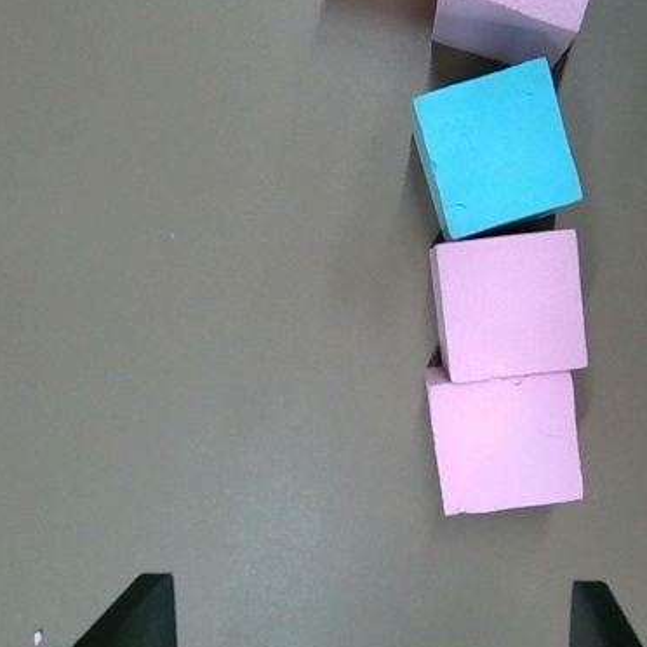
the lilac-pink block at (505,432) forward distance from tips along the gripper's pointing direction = 14 cm.
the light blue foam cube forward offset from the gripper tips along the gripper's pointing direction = 13 cm.
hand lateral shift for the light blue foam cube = 4 cm to the right.
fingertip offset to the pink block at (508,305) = 5 cm to the right, then 7 cm up, then 13 cm forward.
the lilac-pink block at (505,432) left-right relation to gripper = Right.
